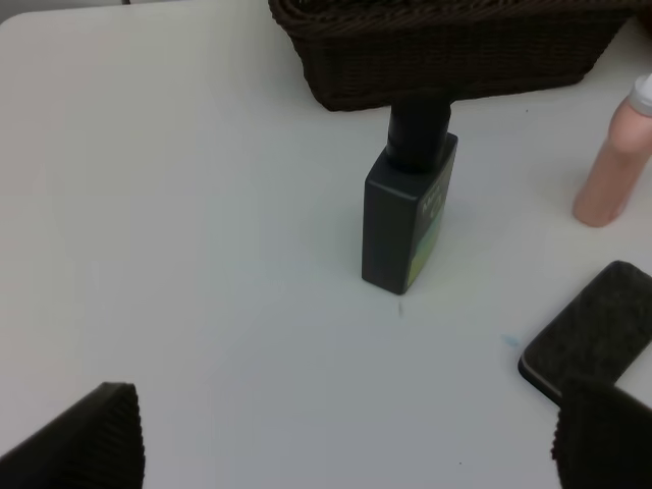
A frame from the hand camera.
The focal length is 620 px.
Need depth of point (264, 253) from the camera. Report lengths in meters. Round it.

0.45 m

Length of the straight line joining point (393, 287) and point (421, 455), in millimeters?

110 mm

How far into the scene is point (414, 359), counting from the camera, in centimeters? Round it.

40 cm

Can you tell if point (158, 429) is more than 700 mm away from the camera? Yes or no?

no

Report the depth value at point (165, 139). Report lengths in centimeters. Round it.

52 cm

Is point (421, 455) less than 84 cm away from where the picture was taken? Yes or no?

yes

